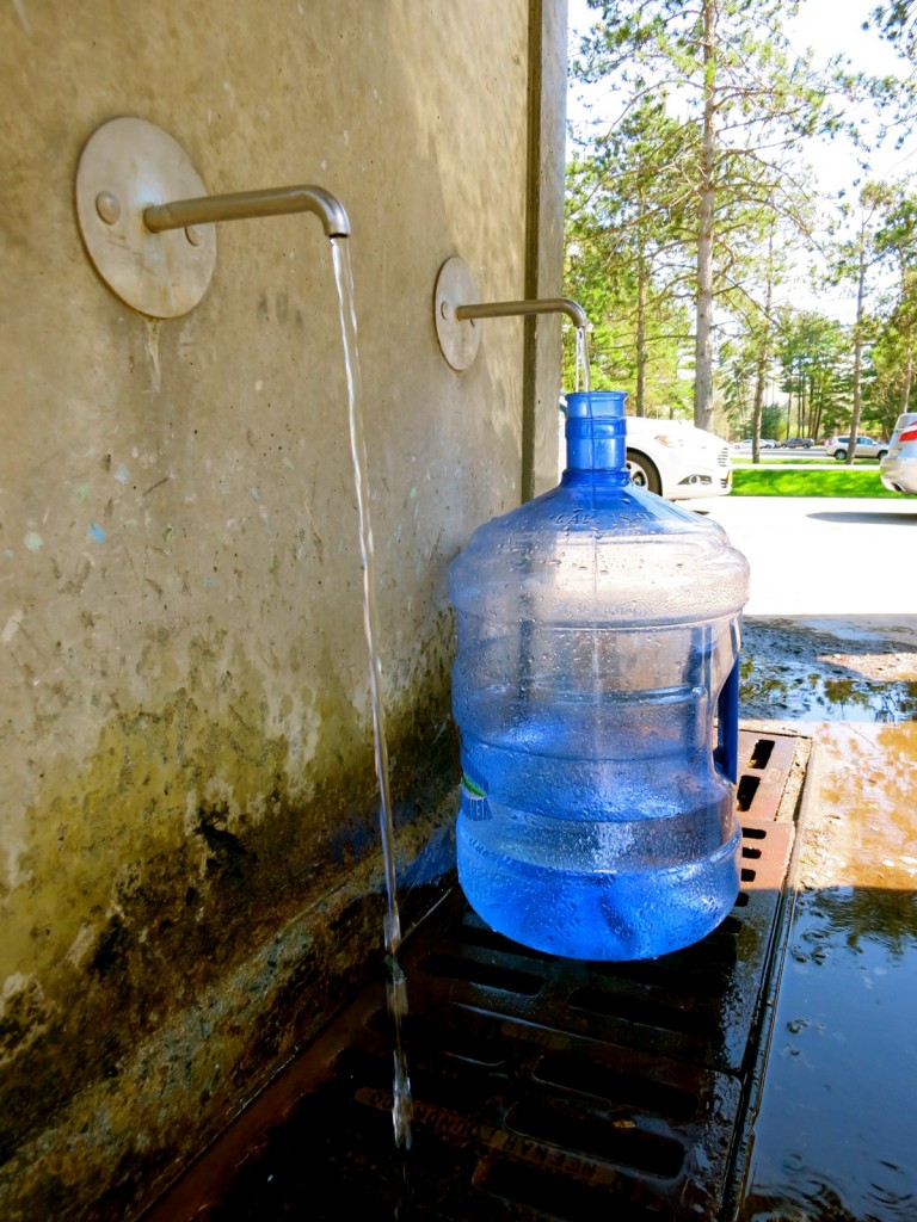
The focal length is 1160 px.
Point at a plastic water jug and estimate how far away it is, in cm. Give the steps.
Pixel: (601, 709)
Opposite edges: (596, 396), (601, 958)
Apparent size = sqrt((601 - 596)**2 + (958 - 396)**2) = 562 px
Physical size ~ 52.4 cm
Depth = focal length * physical size / apparent size = 1160 * 52.4 / 562 = 108.2 cm
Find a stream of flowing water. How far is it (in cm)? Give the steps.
Pixel: (374, 683)
Opposite edges: (344, 244), (405, 1148)
Apparent size = sqrt((405 - 344)**2 + (1148 - 244)**2) = 906 px
Physical size ~ 63.4 cm
Depth = focal length * physical size / apparent size = 1160 * 63.4 / 906 = 81.2 cm
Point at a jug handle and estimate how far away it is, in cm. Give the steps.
Pixel: (727, 727)
Opposite edges: (732, 783), (736, 659)
Apparent size = sqrt((736 - 732)**2 + (783 - 659)**2) = 124 px
Physical size ~ 11.4 cm
Depth = focal length * physical size / apparent size = 1160 * 11.4 / 124 = 106.6 cm
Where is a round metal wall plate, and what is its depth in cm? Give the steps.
Pixel: (119, 224)
Opposite edges: (112, 119), (173, 315)
Apparent size = sqrt((173 - 112)**2 + (315 - 119)**2) = 205 px
Physical size ~ 12.4 cm
Depth = focal length * physical size / apparent size = 1160 * 12.4 / 205 = 70.2 cm
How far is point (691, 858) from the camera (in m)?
0.997
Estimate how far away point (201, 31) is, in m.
0.745
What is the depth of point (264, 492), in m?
0.820
